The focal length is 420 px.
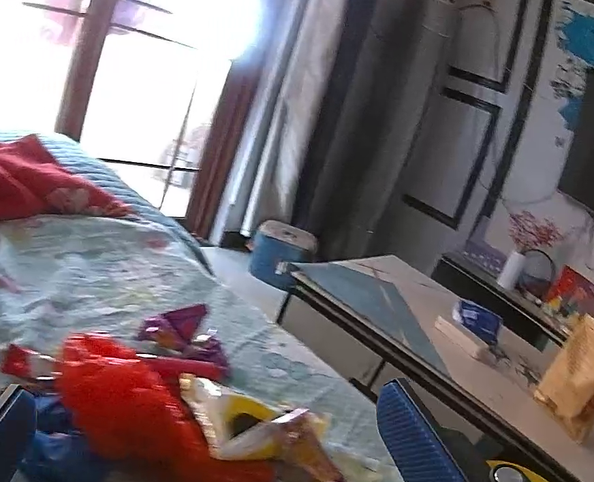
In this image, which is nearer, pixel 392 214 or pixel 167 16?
pixel 167 16

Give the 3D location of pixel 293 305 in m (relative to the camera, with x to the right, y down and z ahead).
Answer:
(-0.006, 0.161, 1.057)

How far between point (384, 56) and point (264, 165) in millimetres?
1047

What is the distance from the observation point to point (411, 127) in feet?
7.602

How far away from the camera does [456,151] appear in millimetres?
2468

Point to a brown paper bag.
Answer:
[577, 388]

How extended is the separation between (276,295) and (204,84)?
108.5 centimetres

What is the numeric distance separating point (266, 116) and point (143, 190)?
719 millimetres

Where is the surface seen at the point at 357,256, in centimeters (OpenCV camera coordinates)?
(36.9, 8.7, 251.3)

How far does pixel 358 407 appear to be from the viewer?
358mm

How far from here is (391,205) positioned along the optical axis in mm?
2529

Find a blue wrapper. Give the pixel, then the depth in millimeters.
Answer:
(59, 456), 161 millimeters

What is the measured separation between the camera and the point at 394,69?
2297 millimetres

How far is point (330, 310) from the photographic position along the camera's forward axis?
39.31 inches

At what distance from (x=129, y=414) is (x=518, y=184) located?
2521mm

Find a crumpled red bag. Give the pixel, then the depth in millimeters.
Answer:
(148, 422), 188 millimeters

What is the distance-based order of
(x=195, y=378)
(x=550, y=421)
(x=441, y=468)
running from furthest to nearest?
(x=550, y=421) > (x=195, y=378) > (x=441, y=468)

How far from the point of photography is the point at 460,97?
7.972 ft

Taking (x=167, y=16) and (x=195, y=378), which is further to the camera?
(x=167, y=16)

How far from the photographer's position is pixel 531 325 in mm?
1805
